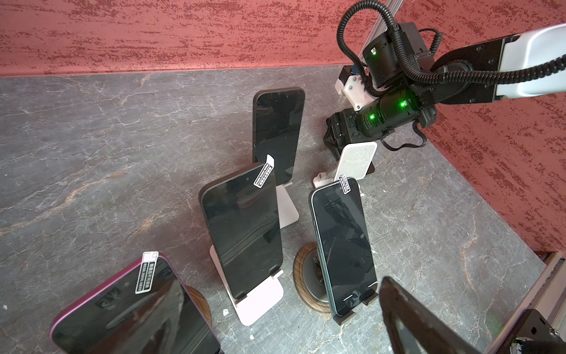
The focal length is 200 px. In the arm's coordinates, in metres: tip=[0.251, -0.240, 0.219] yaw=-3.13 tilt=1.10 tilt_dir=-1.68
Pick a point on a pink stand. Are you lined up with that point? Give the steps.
Pink stand: at (260, 303)
Where the gripper would land, going straight down: (243, 315)
Error right in the picture ≈ 0.022 m
Error up in the picture ≈ 0.013 m
Picture right, in the arm's axes = (cos(yaw), sin(yaw)) = (cos(-3.13), sin(-3.13)) = (-1.000, -0.012)
Picture up, in the arm's axes = (-sin(yaw), cos(yaw)) = (0.012, -1.000)
Move = error right × picture right + error up × picture up = 0.022 × (-1.000, -0.012) + 0.013 × (0.012, -1.000) = (-0.022, -0.013) m
New position = tip + move = (0.251, -0.240) + (-0.022, -0.013) = (0.229, -0.253) m
Distance to move = √((-0.022)² + (-0.013)²) = 0.026 m
Lined up (within 0.02 m)? 0.026 ≥ 0.02, so no
